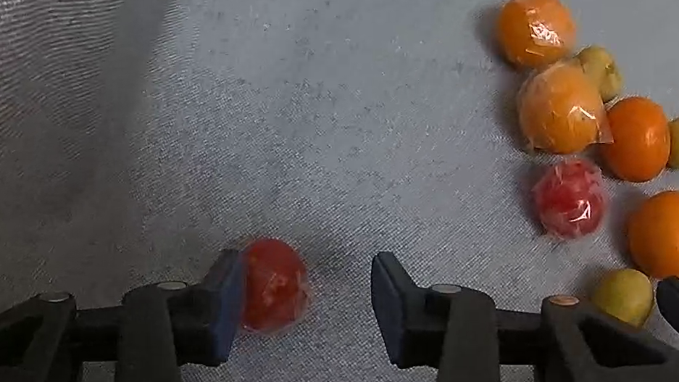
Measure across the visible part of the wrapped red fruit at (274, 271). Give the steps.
Physical size ≈ 3.3 cm
Endpoints: (274, 330), (275, 239)
Size in the image = √((275 - 274)² + (330 - 239)²) = 91 px
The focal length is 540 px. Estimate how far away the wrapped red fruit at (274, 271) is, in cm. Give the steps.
Depth = focal length · physical size / size in the image = 540 · 3.3 / 91 = 19.6 cm
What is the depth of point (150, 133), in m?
0.221
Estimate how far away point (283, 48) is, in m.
0.250
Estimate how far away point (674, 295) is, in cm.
17.4
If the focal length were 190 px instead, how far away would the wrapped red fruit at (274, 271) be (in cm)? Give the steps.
Depth = focal length · physical size / size in the image = 190 · 3.3 / 91 = 6.9 cm
